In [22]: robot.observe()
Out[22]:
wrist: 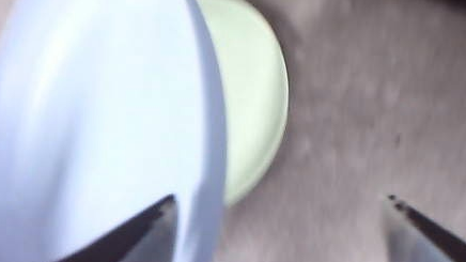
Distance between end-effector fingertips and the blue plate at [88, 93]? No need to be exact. 6in
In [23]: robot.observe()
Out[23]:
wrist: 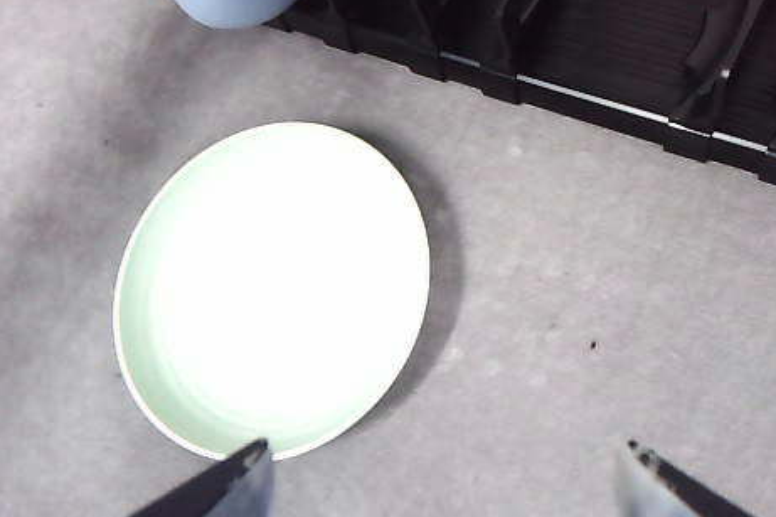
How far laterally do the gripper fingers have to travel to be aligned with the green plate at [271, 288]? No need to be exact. 4in left
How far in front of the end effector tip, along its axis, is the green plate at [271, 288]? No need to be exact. 12in
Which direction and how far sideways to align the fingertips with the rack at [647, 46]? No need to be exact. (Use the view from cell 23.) 4in right
